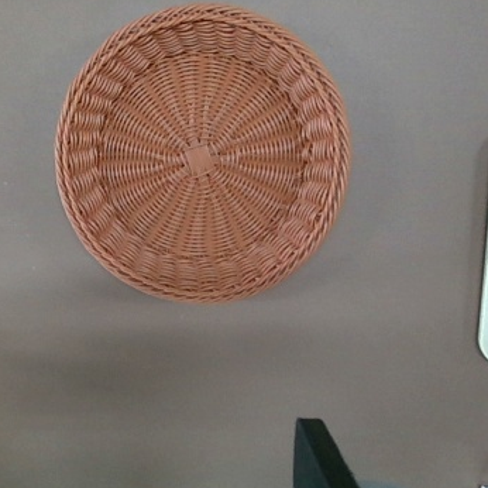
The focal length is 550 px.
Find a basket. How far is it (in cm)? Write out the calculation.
Position in the image: (205, 134)
Endpoints: (203, 4), (203, 301)
Span in pixels = 301 - 4 = 297 px
Physical span ~ 29.0 cm
Depth = focal length * physical span / span in pixels = 550 * 29.0 / 297 = 53.7 cm
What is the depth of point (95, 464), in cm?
67.4
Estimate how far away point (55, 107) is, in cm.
59.7
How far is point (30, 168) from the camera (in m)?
0.611
